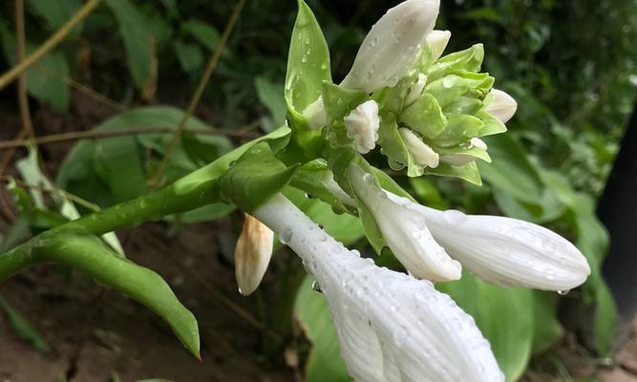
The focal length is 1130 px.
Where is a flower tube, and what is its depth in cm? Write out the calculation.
Location: (505, 249)
Edge pixels: (387, 194), (585, 276)
Size in the image = √((585 - 387)² + (276 - 194)²) = 214 px
Physical size ≈ 6.5 cm
Depth = focal length × physical size / size in the image = 1130 × 6.5 / 214 = 34.3 cm
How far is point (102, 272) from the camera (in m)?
0.345
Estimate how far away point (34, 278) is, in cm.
59.9
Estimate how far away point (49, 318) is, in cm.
57.7
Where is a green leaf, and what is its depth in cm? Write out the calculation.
Location: (593, 255)
Edge pixels: (557, 173), (608, 352)
Size in the image = √((608 - 557)² + (352 - 173)²) = 186 px
Physical size ≈ 11.2 cm
Depth = focal length × physical size / size in the image = 1130 × 11.2 / 186 = 68.0 cm
